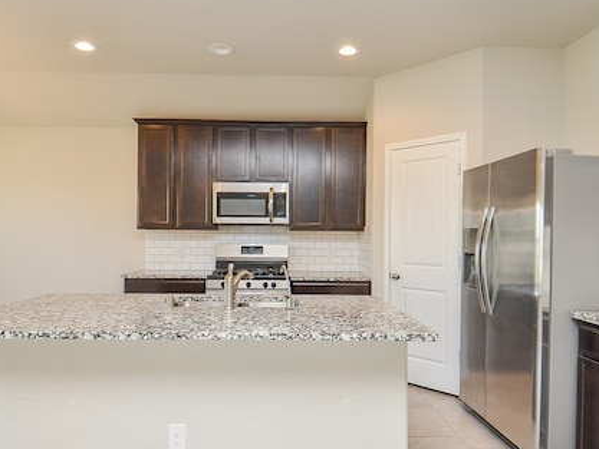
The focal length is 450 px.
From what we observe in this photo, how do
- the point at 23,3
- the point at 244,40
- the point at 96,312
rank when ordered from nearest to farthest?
the point at 96,312 < the point at 23,3 < the point at 244,40

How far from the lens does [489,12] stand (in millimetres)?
2996

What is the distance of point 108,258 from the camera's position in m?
4.81

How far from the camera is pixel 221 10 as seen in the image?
9.76ft

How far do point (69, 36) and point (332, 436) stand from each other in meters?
3.29

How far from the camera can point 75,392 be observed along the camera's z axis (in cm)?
195

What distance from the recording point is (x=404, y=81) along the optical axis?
3939 mm

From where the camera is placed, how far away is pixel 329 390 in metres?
1.96

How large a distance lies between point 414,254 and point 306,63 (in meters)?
1.87

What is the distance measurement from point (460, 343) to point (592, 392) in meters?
1.19

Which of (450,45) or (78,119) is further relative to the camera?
(78,119)

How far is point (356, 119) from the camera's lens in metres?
4.67

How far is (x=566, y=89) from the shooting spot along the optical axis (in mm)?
3538

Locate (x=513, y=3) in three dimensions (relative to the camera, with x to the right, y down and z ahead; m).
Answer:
(1.34, -1.37, 2.89)

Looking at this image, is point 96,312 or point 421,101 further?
point 421,101

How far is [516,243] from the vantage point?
2.62 meters

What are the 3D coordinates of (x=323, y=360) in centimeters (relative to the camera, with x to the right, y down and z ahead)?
(11, 61, 196)

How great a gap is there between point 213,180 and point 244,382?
2.82 metres

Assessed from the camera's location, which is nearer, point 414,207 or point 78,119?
point 414,207

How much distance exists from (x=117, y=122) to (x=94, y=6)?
1994mm

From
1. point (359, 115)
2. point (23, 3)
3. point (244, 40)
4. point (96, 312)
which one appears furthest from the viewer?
point (359, 115)

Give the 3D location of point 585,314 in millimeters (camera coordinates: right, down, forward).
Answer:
(1483, 474, 2313)

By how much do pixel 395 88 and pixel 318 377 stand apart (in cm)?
287
